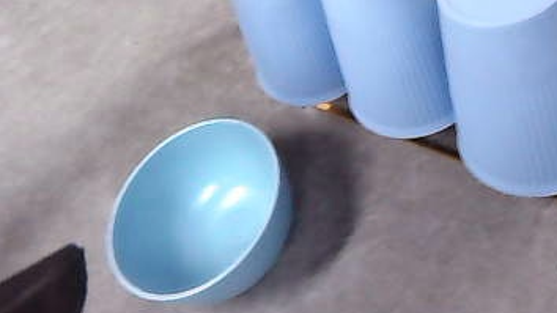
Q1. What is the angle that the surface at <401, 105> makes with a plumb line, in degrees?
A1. 8

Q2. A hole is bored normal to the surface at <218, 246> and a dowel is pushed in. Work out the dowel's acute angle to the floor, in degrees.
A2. 85

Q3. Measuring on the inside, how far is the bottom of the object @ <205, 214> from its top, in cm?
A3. 4.8

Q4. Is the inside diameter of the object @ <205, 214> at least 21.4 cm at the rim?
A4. No

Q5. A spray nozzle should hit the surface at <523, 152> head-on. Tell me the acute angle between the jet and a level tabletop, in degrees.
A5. 15

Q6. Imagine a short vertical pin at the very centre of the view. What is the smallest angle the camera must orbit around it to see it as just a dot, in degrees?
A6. 43

